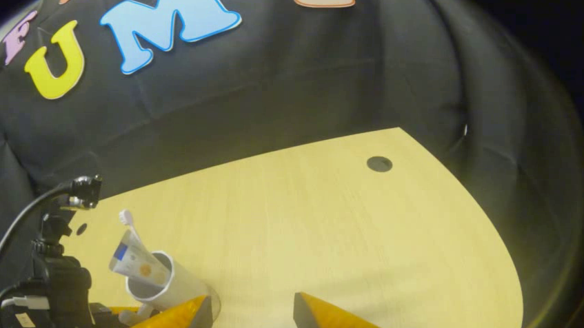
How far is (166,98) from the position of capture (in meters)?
0.47

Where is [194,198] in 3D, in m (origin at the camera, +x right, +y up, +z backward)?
(-0.218, -0.083, -0.456)

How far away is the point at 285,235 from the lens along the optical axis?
0.33 m

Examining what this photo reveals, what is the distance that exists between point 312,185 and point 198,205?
244mm

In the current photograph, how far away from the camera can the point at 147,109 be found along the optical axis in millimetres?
478

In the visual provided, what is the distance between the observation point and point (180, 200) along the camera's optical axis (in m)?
0.46

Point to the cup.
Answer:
(178, 284)

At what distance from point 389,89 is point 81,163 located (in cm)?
99.4

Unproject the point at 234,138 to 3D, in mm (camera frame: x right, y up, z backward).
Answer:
(-144, 78, -553)

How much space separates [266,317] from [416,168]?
0.42 m

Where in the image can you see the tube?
[132, 260]

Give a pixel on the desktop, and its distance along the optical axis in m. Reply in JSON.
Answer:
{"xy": [306, 236], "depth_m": 0.322}

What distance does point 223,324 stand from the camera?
0.654ft

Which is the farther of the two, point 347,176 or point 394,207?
point 347,176

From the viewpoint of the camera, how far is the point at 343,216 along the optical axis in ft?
1.14

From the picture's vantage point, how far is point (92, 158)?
1.675 feet

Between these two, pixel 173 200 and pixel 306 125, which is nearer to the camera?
pixel 173 200

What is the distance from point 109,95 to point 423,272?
809 millimetres

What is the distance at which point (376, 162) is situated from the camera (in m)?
0.46

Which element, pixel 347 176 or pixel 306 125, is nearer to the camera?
pixel 347 176
